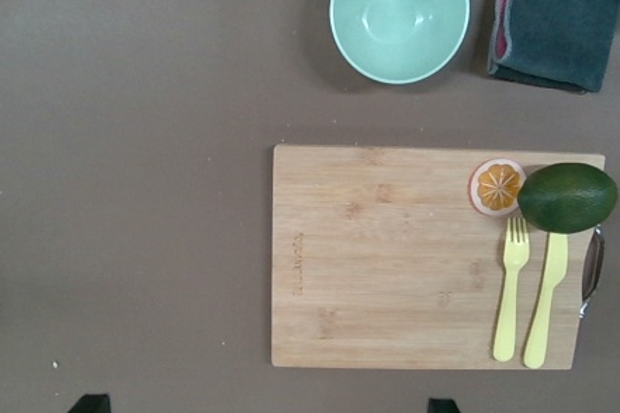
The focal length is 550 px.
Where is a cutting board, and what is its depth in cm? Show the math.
Position in the image: (388, 269)
Edges: (434, 368), (439, 149)
Apparent size = √((439 - 434)² + (368 - 149)²) = 219 px
Physical size ≈ 23.7 cm
Depth = focal length · physical size / apparent size = 550 · 23.7 / 219 = 59.5 cm
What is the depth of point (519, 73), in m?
0.512
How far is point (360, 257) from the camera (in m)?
0.557
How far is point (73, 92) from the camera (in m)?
0.528
